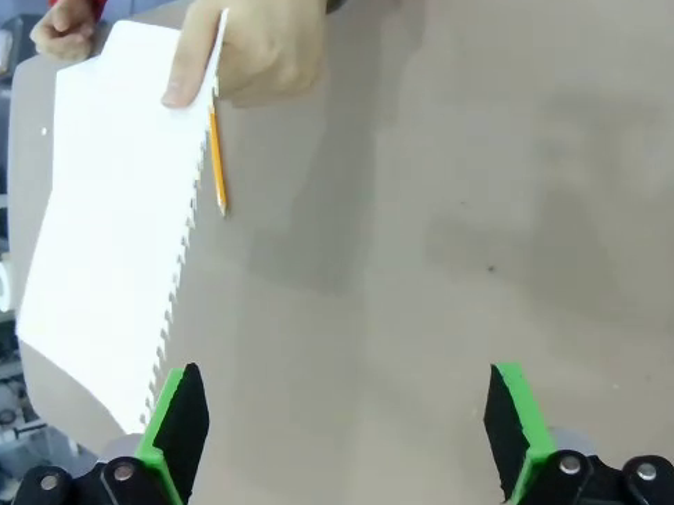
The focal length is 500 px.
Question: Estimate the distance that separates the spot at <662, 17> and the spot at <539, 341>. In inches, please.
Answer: 9.8in

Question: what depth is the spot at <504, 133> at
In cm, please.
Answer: 33.7cm

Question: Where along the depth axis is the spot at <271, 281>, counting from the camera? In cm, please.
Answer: 45.2cm

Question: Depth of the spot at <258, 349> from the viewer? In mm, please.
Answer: 470mm

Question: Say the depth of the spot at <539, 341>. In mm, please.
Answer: 342mm

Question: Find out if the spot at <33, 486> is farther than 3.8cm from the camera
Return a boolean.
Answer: true

